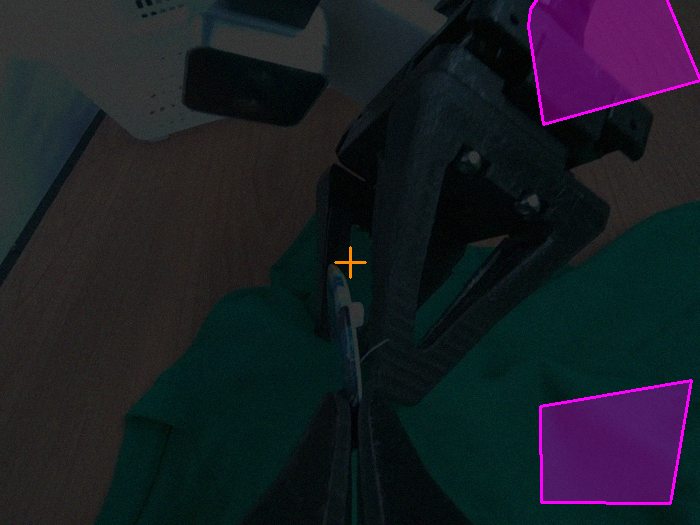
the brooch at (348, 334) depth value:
10 centimeters
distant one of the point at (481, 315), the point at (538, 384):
The point at (538, 384)
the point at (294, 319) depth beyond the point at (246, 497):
5 centimeters
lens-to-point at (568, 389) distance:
19 centimeters
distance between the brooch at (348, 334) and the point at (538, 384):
14 centimeters
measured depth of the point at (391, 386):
11 centimeters
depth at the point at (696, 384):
19 centimeters
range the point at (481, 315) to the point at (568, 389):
11 centimeters
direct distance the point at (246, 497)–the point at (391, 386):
12 centimeters
